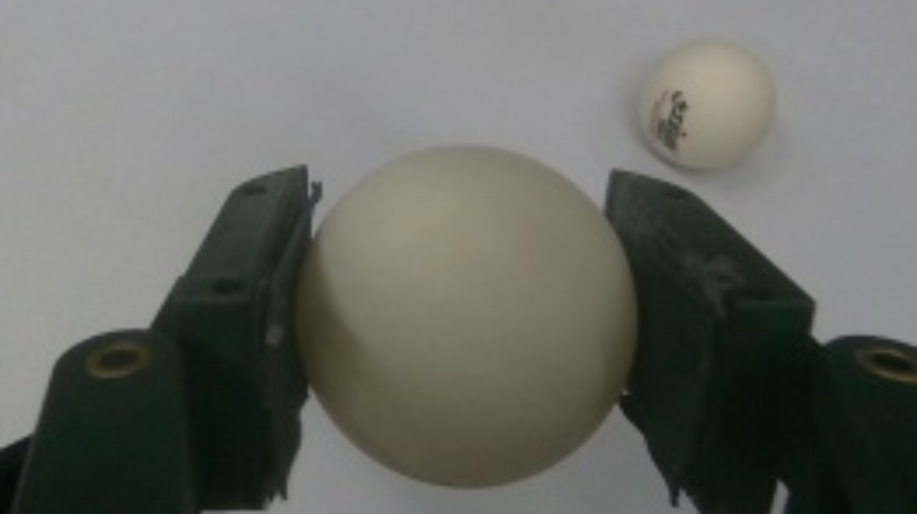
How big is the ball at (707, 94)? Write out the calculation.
Actual size ≈ 3.7 cm
Edges: (707, 43), (707, 166)
Size in the image = 166 - 43 = 123 px
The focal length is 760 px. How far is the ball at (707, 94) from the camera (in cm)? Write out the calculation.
Distance from the camera = focal length · actual size / size in the image = 760 · 3.7 / 123 = 22.9 cm
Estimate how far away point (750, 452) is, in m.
0.072
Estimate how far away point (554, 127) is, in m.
0.259
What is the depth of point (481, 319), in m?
0.068
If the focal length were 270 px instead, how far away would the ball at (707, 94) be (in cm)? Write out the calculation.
Distance from the camera = focal length · actual size / size in the image = 270 · 3.7 / 123 = 8.1 cm
